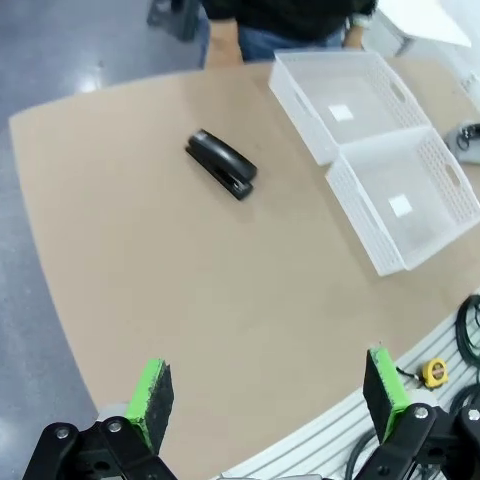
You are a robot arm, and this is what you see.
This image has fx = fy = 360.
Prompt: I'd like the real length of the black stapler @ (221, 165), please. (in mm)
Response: 119

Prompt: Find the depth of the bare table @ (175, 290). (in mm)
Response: 465

